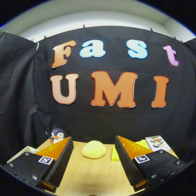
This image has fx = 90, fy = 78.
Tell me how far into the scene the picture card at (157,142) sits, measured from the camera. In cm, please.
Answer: Approx. 50.3 cm
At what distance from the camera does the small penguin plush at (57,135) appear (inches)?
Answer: Approx. 21.8 in
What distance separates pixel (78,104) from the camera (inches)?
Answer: Approx. 32.1 in
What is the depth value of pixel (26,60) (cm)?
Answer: Approx. 77.0 cm
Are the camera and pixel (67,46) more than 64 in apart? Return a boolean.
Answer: False
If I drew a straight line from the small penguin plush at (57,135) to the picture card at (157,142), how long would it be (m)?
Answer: Approx. 0.789 m
